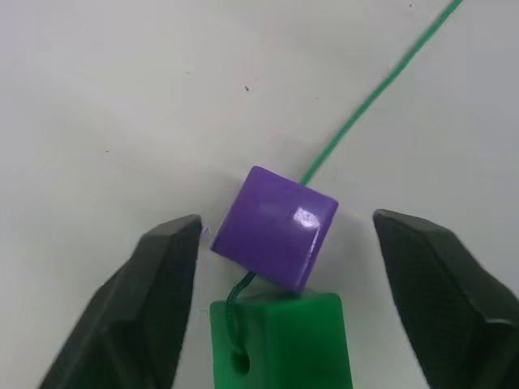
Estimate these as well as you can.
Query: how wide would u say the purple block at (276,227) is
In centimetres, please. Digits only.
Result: 2.9
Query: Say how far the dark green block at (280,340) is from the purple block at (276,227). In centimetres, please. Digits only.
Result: 3.1
